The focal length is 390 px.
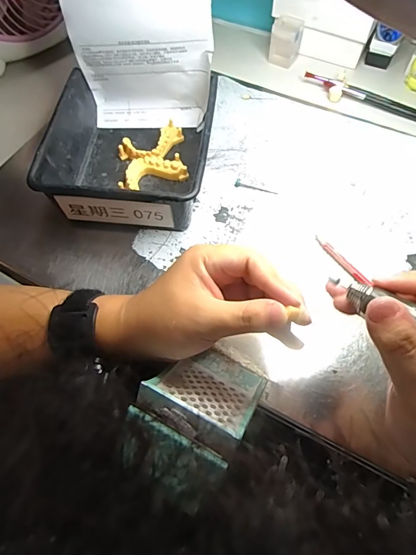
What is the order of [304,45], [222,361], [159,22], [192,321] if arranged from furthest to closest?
[304,45], [159,22], [222,361], [192,321]

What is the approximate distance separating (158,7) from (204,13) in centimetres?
4.6

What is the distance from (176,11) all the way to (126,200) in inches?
7.58

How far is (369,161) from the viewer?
0.444m

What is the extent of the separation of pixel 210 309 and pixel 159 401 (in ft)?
0.243

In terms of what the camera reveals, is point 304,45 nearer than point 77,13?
No

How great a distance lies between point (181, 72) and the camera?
428mm

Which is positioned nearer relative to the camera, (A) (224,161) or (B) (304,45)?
(A) (224,161)

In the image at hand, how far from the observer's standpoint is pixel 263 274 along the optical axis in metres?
0.260

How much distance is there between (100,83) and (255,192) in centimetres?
22.4

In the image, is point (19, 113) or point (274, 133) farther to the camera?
point (19, 113)

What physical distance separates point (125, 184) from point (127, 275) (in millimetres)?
103

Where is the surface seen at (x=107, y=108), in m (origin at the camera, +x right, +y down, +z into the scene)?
(-0.126, -0.211, 0.480)

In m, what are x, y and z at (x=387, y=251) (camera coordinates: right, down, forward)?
(0.179, -0.026, 0.384)

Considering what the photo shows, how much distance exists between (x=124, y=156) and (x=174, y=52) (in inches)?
4.77

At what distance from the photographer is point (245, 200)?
42.4 centimetres

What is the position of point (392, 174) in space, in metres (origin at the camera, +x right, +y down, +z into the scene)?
(0.208, -0.117, 0.434)

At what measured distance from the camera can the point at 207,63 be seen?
0.411 meters

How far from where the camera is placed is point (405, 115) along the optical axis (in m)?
0.478

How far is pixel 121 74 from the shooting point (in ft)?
1.435

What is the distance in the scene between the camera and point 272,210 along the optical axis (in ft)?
1.360

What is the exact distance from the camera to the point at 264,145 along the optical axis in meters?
0.463

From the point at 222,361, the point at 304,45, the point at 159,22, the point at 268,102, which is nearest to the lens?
the point at 222,361
